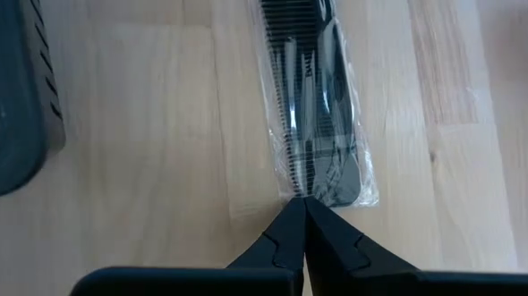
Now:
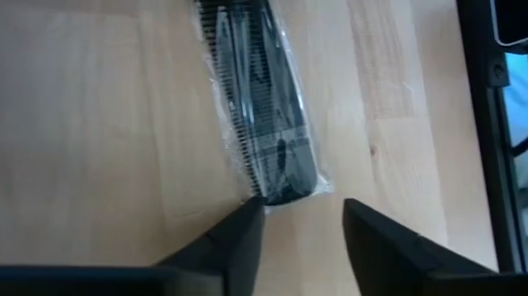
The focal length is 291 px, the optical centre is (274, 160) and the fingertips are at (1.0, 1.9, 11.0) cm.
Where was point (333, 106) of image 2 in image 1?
[391, 110]
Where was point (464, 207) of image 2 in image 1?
out of view
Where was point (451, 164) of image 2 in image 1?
[521, 175]
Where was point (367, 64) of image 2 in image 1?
[428, 68]
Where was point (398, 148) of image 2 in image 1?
[461, 155]
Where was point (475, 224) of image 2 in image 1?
out of view
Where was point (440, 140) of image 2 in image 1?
[509, 149]
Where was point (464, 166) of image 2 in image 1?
out of view
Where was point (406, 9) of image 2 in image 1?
[472, 10]
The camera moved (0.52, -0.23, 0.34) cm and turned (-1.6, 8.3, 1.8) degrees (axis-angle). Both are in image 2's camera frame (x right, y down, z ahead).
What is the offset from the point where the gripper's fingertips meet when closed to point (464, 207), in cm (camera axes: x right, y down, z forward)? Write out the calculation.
Match in image 1: out of view, so can't triangulate
Estimated depth: about 14.4 cm
Right of the camera = (x - centre x) * depth / focal length = (464 - 274) * 14.4 / 291 = 9.4 cm
Down from the camera = (y - centre y) * depth / focal length = (207 - 160) * 14.4 / 291 = 2.3 cm
From the fingertips = (right, down, depth) - fingertips = (9.4, 2.3, 14.4) - (1.0, 1.9, 11.0) = (8.4, 0.4, 3.4) cm
Between the fingers? no
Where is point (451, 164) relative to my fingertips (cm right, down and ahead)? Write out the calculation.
Match in image 1: (521, 175)
Lens distortion: small
Corrected for the turn = (521, 175) rotated by (1.6, -8.3, -1.8) degrees = (456, 159)
Shift in x = 456 - 451 = 5 px, too small to triangulate
Estimated depth: about 14.1 cm
Right of the camera = (x - centre x) * depth / focal length = (451 - 274) * 14.1 / 291 = 8.6 cm
Down from the camera = (y - centre y) * depth / focal length = (164 - 160) * 14.1 / 291 = 0.2 cm
From the fingertips = (right, down, depth) - fingertips = (8.6, 0.2, 14.1) - (1.0, 1.9, 11.0) = (7.6, -1.7, 3.1) cm
Between the fingers? no
